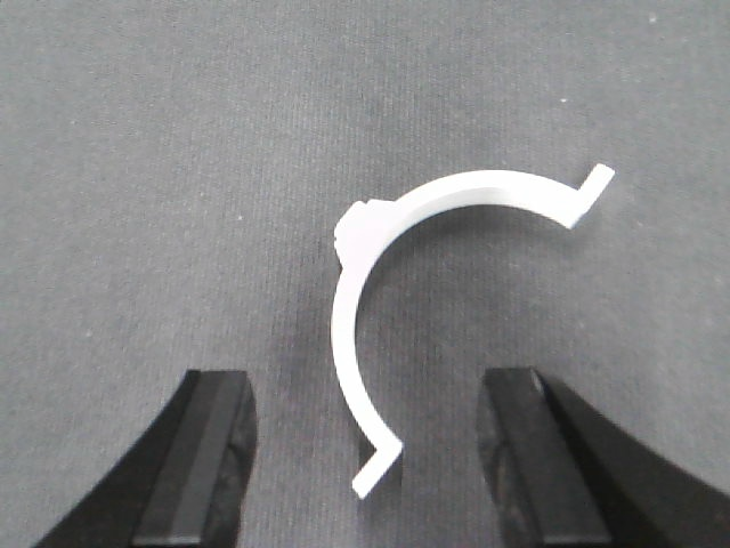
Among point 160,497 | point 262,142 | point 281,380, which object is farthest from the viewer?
point 262,142

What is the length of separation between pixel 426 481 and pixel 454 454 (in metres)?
0.015

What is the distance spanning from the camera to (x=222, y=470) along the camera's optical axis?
0.083 m

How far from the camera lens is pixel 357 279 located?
23.0 centimetres

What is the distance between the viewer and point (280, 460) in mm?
217

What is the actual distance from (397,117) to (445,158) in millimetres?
29

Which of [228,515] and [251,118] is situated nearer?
[228,515]

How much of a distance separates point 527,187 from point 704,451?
117mm

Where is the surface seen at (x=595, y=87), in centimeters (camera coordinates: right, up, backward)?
(10.1, 7.3, -25.0)

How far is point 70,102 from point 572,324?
25.3cm

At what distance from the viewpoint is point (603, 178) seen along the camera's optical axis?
0.780 feet

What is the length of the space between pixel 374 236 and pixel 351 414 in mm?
71

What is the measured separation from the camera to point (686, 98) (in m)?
0.244

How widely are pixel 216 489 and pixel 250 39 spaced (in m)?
0.241

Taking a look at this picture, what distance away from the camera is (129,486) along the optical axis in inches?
3.03

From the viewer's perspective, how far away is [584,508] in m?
0.074

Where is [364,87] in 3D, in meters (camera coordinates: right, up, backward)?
(0.000, 0.077, -0.260)

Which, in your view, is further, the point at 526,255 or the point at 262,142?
the point at 262,142

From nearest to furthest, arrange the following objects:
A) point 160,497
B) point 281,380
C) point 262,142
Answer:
1. point 160,497
2. point 281,380
3. point 262,142

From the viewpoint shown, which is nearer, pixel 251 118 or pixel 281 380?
pixel 281 380

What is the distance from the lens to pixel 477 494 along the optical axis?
0.213m

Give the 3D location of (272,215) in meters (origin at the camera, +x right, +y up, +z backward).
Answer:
(-0.041, 0.017, -0.249)

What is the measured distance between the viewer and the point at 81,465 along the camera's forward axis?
22.7 cm
